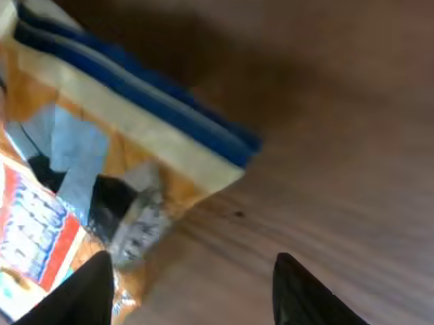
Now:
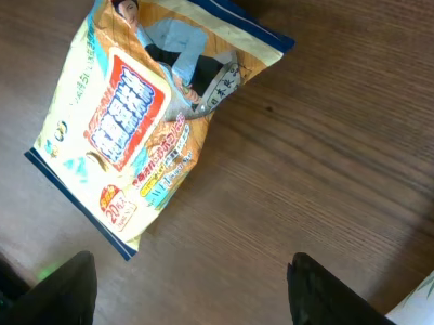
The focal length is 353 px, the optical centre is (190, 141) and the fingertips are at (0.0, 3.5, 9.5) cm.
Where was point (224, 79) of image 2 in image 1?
[141, 221]
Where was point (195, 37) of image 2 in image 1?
[88, 142]
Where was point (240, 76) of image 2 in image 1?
[168, 215]
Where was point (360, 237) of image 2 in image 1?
out of view
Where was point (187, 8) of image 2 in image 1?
[77, 85]
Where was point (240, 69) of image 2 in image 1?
[166, 204]
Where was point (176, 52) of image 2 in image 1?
[60, 172]
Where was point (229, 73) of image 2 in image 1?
[149, 210]
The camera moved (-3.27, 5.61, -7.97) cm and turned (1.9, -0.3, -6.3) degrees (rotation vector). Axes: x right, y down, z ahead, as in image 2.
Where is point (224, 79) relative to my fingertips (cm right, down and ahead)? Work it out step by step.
In image 1: (141, 221)
Lens distortion: small
Corrected for the turn = (141, 221) rotated by (-1.9, 0.3, 6.3) degrees = (133, 227)
Parallax in y = 227 - 79 = 148 px
Pixels from centre = 227 - 141 = 86 px
Depth = (focal length * move down - pixels from centre * move ahead) / parallax = (353 * 5.61 - 86 * (-7.97)) / 148 = (1980.33 - (-685.42)) / 148 = 2665.75 / 148 = 18.0 cm
Right of the camera = (x - centre x) * depth / focal length = (224 - 190) * 18.0 / 353 = 1.7 cm
Down from the camera = (y - centre y) * depth / focal length = (79 - 141) * 18.0 / 353 = -3.2 cm
Offset = (right, down, depth) - fingertips = (1.7, -3.2, 18.0) - (0.0, 3.5, 9.5) = (1.7, -6.7, 8.5) cm
Between the fingers? no
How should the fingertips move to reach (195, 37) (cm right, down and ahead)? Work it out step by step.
In image 1: (88, 142)
Lens distortion: small
Corrected for the turn = (88, 142) rotated by (-1.9, 0.3, 6.3) degrees = (90, 143)
Parallax in y = 143 - 37 = 106 px
Pixels from centre = 143 - 141 = 2 px
Depth = (focal length * move down - pixels from centre * move ahead) / parallax = (353 * 5.61 - 2 * (-7.97)) / 106 = (1980.33 - (-15.94)) / 106 = 1996.27 / 106 = 18.8 cm
Right of the camera = (x - centre x) * depth / focal length = (195 - 190) * 18.8 / 353 = 0.3 cm
Down from the camera = (y - centre y) * depth / focal length = (37 - 141) * 18.8 / 353 = -5.5 cm
Offset = (right, down, depth) - fingertips = (0.3, -5.5, 18.8) - (0.0, 3.5, 9.5) = (0.3, -9.0, 9.3) cm
Between the fingers? no
